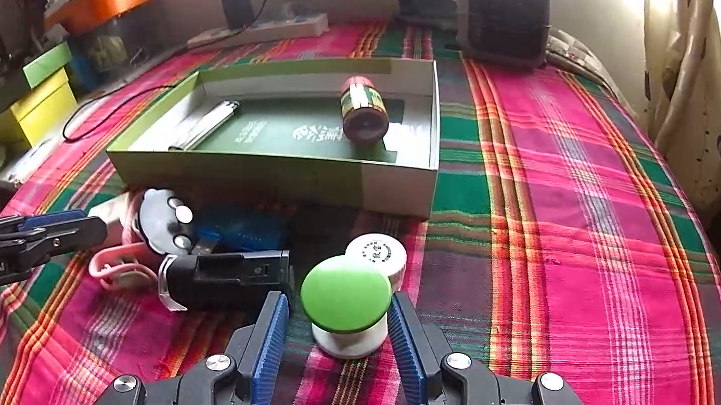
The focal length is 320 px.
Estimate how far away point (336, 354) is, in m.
0.127
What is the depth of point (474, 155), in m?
0.209
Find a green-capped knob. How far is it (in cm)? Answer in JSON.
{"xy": [346, 295], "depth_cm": 11.5}
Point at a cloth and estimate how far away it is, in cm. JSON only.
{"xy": [563, 252], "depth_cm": 14.6}
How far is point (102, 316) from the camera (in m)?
0.148
